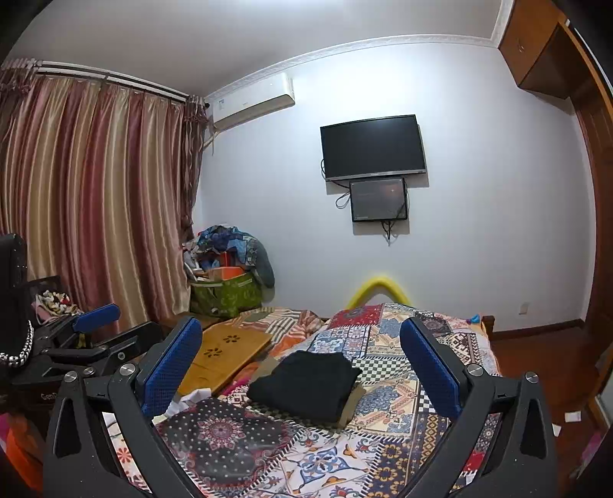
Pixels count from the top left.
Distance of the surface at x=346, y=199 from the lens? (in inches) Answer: ~66.6 in
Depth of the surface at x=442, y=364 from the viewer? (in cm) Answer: ~7.3 cm
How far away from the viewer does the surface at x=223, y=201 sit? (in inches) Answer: ~84.9 in
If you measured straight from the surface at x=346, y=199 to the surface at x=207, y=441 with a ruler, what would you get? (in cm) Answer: ~164.8 cm
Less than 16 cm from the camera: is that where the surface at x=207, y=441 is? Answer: no
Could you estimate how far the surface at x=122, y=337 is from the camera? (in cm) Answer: ~11.0 cm
